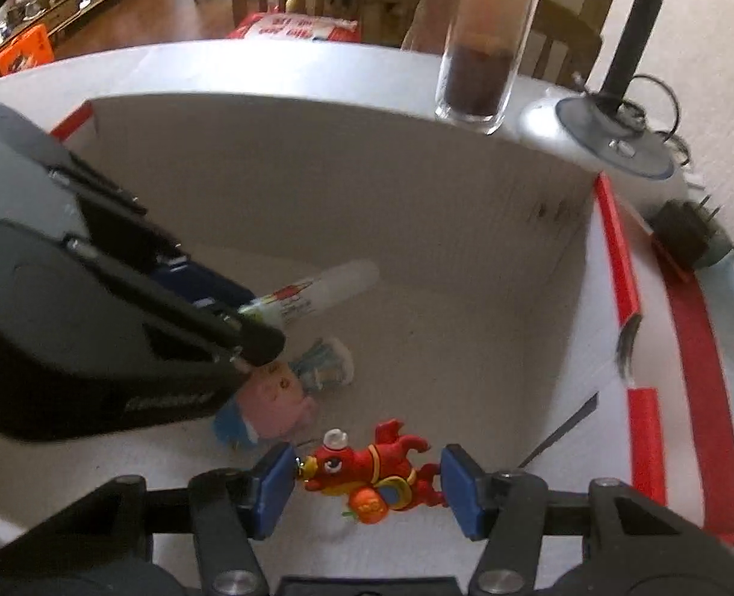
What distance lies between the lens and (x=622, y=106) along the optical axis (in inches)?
14.57

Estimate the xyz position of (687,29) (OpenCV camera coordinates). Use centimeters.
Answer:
(47.2, -42.4, 45.2)

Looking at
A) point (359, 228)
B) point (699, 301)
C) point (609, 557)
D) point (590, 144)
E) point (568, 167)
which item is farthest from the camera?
point (590, 144)

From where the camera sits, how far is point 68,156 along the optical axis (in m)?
0.127

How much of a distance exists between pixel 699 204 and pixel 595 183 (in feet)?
0.621

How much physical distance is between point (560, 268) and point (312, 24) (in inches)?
39.74

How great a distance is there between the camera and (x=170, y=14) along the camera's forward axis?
95.26 inches

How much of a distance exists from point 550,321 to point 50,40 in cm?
345.5

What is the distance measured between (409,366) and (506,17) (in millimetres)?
268

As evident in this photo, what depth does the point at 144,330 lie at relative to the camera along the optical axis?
0.306 ft

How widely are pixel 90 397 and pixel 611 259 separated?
0.169 m

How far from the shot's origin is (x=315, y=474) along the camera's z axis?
0.132 meters

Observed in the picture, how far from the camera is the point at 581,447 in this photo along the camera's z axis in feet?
0.452

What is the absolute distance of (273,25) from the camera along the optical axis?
923 millimetres

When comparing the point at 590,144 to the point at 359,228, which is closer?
the point at 359,228

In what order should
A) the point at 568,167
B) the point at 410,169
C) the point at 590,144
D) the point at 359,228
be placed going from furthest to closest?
1. the point at 590,144
2. the point at 359,228
3. the point at 410,169
4. the point at 568,167

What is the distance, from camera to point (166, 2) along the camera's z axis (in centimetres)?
259.8

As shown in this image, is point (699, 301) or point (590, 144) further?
point (590, 144)

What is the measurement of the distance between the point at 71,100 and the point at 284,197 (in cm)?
38.3

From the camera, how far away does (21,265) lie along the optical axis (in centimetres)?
7.0

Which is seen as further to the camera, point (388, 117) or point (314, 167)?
point (314, 167)

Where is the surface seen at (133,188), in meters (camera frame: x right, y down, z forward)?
(-0.143, -0.071, 0.245)

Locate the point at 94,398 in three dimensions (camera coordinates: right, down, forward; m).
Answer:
(-0.049, 0.017, 0.068)
